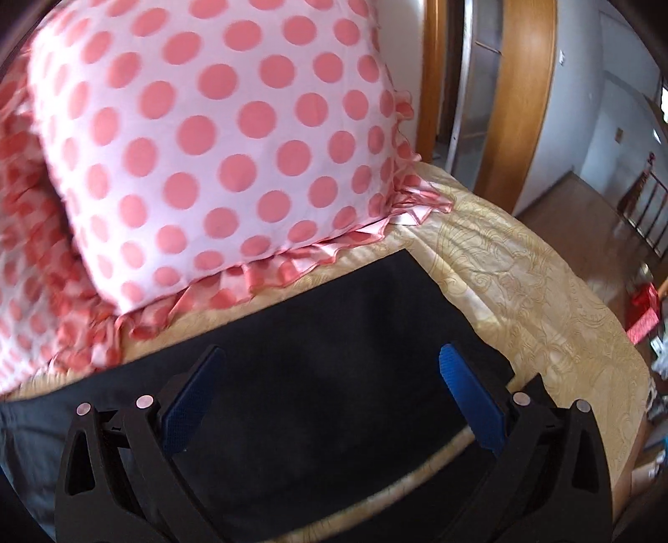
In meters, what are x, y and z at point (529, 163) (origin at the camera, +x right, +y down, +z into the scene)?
(1.052, -0.583, 0.994)

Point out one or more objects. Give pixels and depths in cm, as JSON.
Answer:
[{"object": "patterned bedspread", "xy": [543, 301], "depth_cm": 19.9}]

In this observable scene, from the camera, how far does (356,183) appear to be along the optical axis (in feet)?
0.804

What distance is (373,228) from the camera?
0.272 m

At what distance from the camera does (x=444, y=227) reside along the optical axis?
275 millimetres

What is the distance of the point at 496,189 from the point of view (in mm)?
1241

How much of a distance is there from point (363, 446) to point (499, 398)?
10.7cm

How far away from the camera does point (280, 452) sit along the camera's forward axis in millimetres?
133

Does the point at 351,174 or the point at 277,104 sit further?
the point at 351,174

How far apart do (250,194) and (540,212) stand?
2.124 metres

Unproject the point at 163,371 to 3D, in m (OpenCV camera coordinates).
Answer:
(-0.135, 0.080, 0.161)

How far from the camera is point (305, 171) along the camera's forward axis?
21.1 cm

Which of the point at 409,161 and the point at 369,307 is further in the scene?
the point at 409,161

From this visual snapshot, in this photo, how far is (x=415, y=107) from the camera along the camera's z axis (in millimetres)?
440

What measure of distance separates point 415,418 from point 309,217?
194 mm

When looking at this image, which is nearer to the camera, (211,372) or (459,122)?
(211,372)

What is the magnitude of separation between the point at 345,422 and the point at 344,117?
24.2 centimetres

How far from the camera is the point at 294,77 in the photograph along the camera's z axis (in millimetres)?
163
